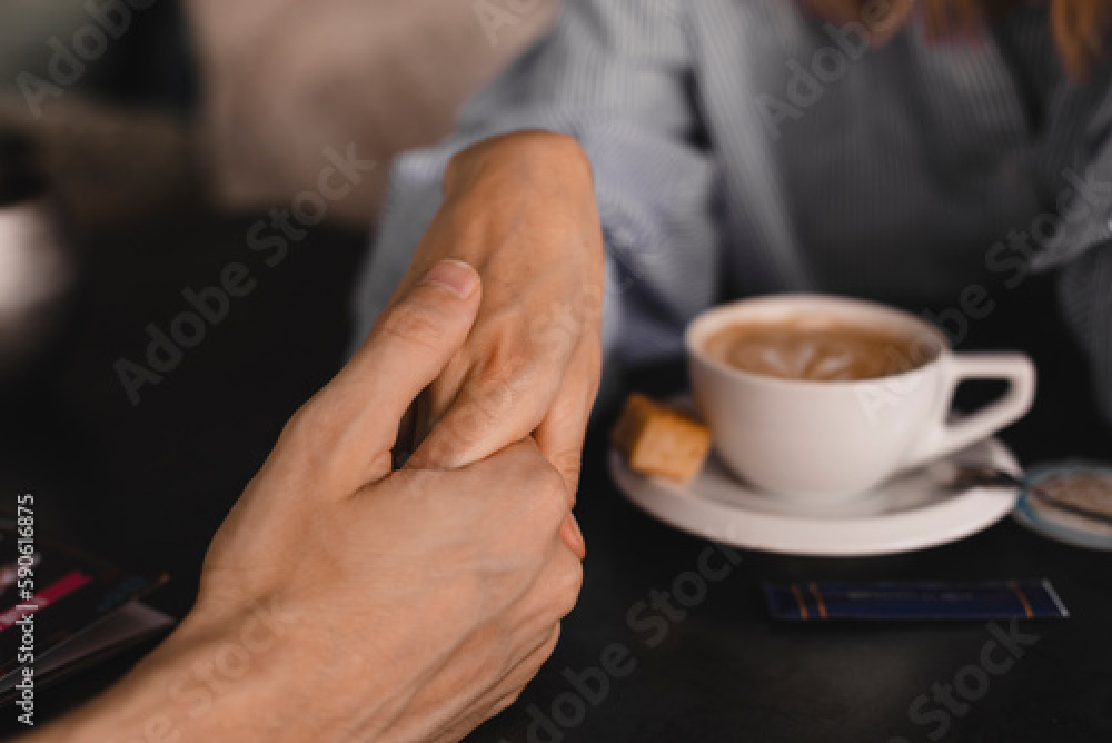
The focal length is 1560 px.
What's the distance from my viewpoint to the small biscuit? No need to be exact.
57 centimetres
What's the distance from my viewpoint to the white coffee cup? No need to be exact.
55 centimetres
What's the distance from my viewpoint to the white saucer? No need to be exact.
54 centimetres
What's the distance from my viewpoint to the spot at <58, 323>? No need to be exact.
63 centimetres
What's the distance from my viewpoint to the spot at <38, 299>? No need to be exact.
61 centimetres
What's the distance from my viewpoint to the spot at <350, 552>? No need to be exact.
44 centimetres
